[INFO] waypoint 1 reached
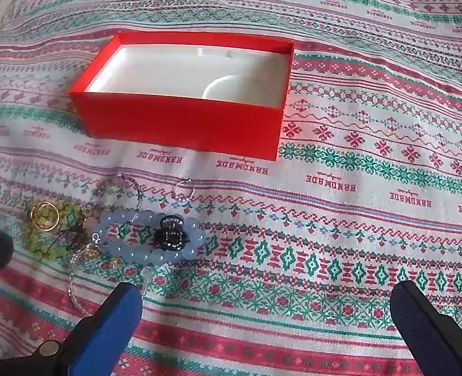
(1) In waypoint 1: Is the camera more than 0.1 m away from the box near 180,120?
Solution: Yes.
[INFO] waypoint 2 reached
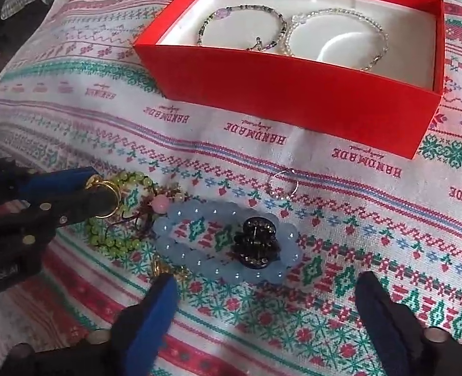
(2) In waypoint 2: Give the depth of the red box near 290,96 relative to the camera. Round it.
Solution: Around 0.15 m.
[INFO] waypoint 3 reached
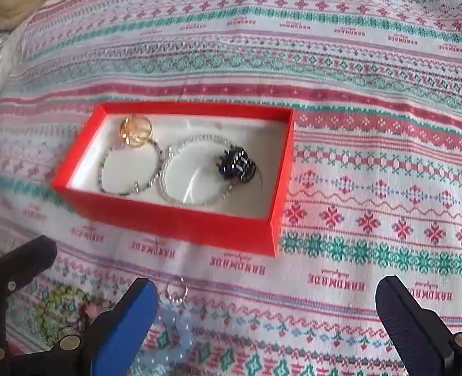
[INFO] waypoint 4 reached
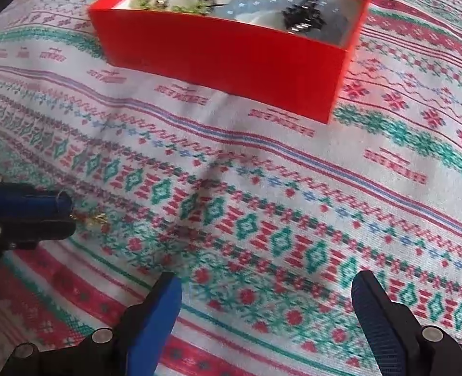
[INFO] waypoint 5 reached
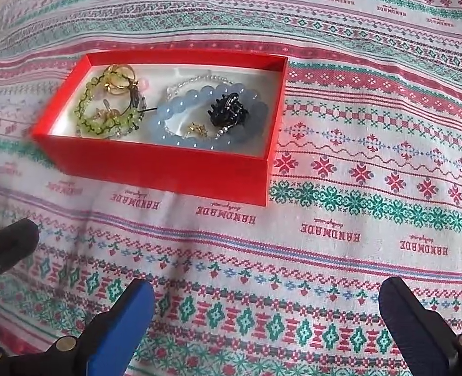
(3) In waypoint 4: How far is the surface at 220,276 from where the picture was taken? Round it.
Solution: About 0.13 m.
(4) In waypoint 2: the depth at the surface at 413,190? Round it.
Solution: The surface at 413,190 sits about 0.14 m away.
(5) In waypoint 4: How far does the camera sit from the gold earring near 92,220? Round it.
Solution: 0.15 m or so.
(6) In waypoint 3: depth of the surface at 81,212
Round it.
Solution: Estimated at 0.24 m.
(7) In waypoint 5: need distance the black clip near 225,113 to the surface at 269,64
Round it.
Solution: It's about 0.05 m.
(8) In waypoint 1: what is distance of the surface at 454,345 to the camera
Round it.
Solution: Around 0.05 m.
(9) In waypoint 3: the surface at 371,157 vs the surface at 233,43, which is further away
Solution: The surface at 233,43, it's more distant.
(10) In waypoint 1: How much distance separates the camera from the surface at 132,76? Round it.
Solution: About 0.25 m.
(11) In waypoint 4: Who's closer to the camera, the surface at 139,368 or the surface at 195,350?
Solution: The surface at 139,368 is nearer.
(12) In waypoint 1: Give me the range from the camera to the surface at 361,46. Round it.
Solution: Roughly 0.31 m from the viewpoint.
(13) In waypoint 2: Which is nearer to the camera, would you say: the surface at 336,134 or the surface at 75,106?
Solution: Pretty sure it's the surface at 336,134.
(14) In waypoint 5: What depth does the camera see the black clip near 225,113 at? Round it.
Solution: Its depth is about 0.19 m.
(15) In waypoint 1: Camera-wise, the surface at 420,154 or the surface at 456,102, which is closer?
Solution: The surface at 420,154.
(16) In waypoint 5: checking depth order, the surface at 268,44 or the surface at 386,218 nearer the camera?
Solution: Going with the surface at 386,218.
